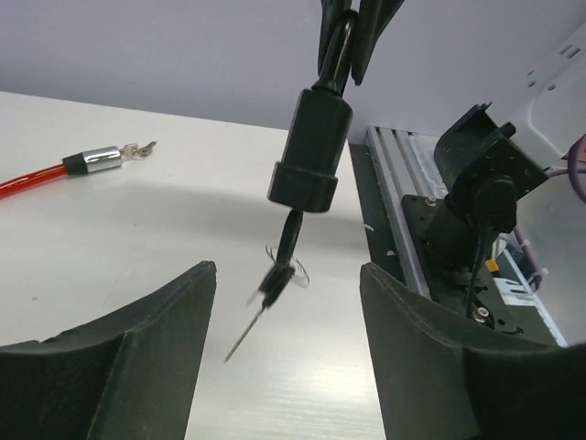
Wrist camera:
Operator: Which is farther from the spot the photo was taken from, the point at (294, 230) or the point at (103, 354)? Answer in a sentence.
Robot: In terms of distance to the camera, between the point at (294, 230) and the point at (103, 354) the larger belongs to the point at (294, 230).
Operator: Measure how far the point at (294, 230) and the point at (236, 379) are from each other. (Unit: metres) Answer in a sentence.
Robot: A straight line from the point at (294, 230) to the point at (236, 379) would be 0.160 m long.
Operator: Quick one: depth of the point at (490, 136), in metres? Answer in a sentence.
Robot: Looking through the camera, the point at (490, 136) is about 0.289 m away.
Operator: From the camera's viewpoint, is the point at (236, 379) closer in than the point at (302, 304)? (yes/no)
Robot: yes
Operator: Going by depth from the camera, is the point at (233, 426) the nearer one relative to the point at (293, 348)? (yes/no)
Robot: yes
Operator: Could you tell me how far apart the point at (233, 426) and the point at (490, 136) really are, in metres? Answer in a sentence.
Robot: The point at (490, 136) lies at a distance from the point at (233, 426) of about 0.294 m.
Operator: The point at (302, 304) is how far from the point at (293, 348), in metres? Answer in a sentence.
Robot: Measured point to point, the point at (293, 348) and the point at (302, 304) are 0.045 m apart.
